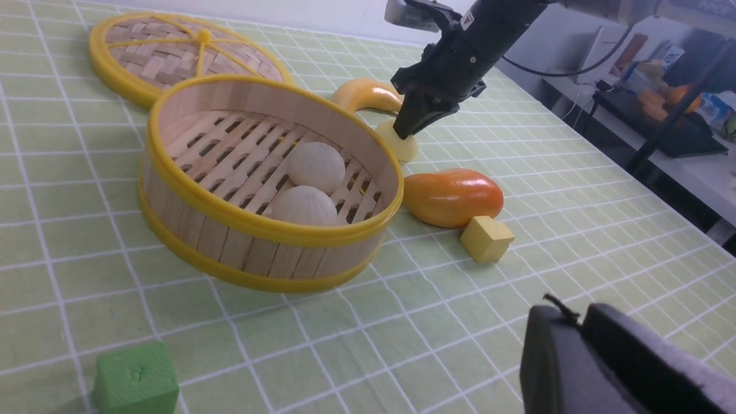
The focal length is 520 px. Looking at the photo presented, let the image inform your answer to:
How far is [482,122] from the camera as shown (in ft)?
2.944

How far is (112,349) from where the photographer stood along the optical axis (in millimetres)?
316

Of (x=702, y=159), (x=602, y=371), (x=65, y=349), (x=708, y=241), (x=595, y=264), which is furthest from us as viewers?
(x=702, y=159)

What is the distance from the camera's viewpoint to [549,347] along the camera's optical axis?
0.099 meters

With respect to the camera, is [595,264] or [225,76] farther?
[595,264]

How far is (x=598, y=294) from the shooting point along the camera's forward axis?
0.605m

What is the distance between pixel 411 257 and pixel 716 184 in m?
1.055

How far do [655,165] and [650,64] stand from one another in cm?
58.7

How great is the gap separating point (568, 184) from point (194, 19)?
1.961ft

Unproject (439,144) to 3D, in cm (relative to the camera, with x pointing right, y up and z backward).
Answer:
(9.9, 10.2, -75.7)

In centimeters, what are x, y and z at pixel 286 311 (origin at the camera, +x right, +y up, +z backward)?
(-6.5, -7.5, -39.7)

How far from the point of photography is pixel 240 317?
37.4 centimetres

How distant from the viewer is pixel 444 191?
1.773 ft

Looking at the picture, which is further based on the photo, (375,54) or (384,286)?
(375,54)

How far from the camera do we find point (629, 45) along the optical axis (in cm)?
157.0

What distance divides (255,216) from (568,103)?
1326mm

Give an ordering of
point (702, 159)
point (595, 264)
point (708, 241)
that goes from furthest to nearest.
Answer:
1. point (702, 159)
2. point (708, 241)
3. point (595, 264)

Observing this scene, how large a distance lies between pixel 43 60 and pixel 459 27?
40.1 centimetres

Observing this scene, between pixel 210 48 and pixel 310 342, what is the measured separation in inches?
14.71

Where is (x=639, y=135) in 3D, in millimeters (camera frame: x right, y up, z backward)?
(665, 193, -1294)

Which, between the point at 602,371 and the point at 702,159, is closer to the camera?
the point at 602,371

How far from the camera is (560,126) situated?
3.513 ft

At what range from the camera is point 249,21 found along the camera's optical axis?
799 mm
